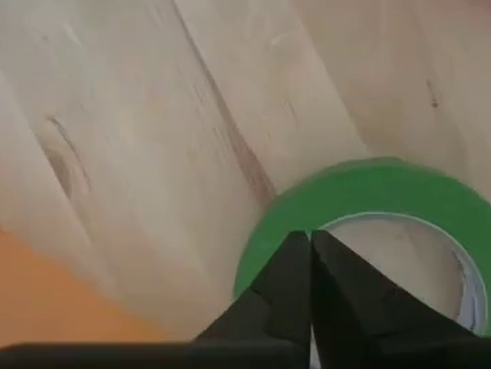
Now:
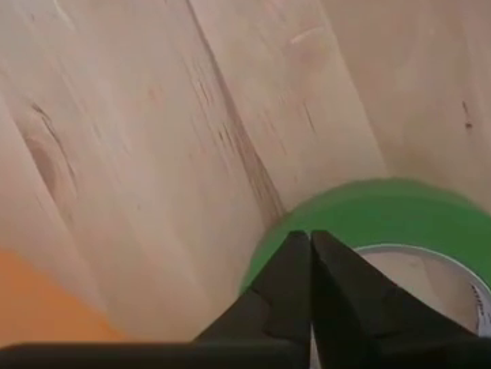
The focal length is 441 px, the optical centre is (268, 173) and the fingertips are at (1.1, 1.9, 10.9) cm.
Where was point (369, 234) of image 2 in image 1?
[355, 206]
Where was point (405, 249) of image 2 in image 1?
[389, 217]
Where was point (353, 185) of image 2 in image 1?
[338, 167]
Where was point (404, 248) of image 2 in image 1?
[387, 215]
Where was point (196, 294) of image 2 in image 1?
[202, 281]
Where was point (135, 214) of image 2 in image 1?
[143, 209]
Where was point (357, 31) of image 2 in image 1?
[328, 30]
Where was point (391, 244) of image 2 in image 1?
[374, 212]
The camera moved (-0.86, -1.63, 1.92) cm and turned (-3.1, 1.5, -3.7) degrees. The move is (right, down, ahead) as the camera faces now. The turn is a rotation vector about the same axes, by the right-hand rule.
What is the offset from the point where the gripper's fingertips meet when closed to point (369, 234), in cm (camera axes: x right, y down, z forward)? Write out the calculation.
In image 1: (355, 206)
Lens distortion: small
With the camera's turn undone = (355, 206) rotated by (3.1, -1.5, 3.7) degrees = (341, 187)
Disparity in y = 187 - 234 = -47 px
Pixels from centre = 187 - 173 = 14 px
Depth = (focal length * move down - pixels from centre * move ahead) / disparity = (441 * (-1.63) - 14 * 1.92) / (-47) = (-718.83 - 26.88) / (-47) = -745.71 / (-47) = 15.9 cm
Right of the camera = (x - centre x) * depth / focal length = (369 - 268) * 15.9 / 441 = 3.6 cm
Down from the camera = (y - centre y) * depth / focal length = (234 - 173) * 15.9 / 441 = 2.2 cm
Offset = (right, down, depth) - fingertips = (3.6, 2.2, 15.9) - (1.1, 1.9, 10.9) = (2.5, 0.3, 5.0) cm
Between the fingers? no
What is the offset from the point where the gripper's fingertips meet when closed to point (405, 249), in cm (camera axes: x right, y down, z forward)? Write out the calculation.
In image 1: (389, 217)
Lens distortion: small
With the camera's turn undone = (389, 217) rotated by (3.1, -1.5, 3.7) degrees = (374, 200)
Disparity in y = 200 - 249 = -49 px
Pixels from centre = 200 - 173 = 27 px
Depth = (focal length * move down - pixels from centre * move ahead) / disparity = (441 * (-1.63) - 27 * 1.92) / (-49) = (-718.83 - 51.84) / (-49) = -770.67 / (-49) = 15.7 cm
Right of the camera = (x - centre x) * depth / focal length = (405 - 268) * 15.7 / 441 = 4.9 cm
Down from the camera = (y - centre y) * depth / focal length = (249 - 173) * 15.7 / 441 = 2.7 cm
Offset = (right, down, depth) - fingertips = (4.9, 2.7, 15.7) - (1.1, 1.9, 10.9) = (3.8, 0.8, 4.8) cm
Between the fingers? no
